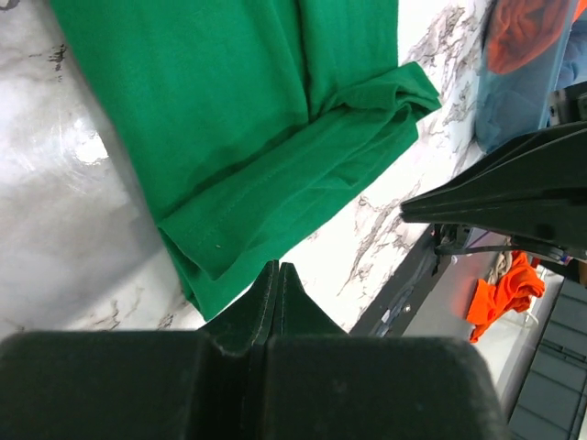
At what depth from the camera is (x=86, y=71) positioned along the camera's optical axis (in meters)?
0.114

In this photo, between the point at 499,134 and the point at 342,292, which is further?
the point at 499,134

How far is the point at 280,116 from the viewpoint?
6.93 inches

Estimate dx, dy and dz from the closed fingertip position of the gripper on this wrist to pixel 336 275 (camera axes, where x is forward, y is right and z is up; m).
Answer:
(0.138, 0.038, -0.022)

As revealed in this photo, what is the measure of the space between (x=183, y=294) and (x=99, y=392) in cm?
15.3

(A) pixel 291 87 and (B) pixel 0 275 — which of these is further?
(A) pixel 291 87

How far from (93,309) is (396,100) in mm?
163

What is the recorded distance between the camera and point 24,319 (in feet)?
0.413

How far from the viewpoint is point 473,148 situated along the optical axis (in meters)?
0.461

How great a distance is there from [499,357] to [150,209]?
2.629m

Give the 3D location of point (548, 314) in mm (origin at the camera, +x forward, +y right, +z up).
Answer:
(2324, 1650, -592)

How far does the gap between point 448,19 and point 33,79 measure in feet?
1.032

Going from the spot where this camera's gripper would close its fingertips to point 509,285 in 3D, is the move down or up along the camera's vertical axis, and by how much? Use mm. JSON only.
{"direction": "down", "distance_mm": 119}

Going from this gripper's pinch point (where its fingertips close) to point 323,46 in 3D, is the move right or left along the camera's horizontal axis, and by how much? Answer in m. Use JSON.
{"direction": "right", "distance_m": 0.020}

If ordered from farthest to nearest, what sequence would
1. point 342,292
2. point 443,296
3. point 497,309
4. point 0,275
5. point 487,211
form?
point 497,309
point 443,296
point 342,292
point 487,211
point 0,275

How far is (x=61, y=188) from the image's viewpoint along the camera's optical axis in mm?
122

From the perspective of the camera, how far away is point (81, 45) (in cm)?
11.0

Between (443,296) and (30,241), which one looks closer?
(30,241)

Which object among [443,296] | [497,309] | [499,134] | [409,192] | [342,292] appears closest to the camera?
[342,292]

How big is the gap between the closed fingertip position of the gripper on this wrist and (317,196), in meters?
0.048

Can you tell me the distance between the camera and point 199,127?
0.146 m

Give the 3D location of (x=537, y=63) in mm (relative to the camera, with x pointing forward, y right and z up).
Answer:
(364, 248, 165)

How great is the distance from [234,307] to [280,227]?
0.246 feet

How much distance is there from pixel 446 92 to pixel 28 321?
1.186ft

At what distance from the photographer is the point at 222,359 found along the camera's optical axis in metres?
0.042

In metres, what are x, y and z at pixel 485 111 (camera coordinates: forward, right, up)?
(0.422, 0.225, 0.134)

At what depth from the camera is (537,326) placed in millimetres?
2287
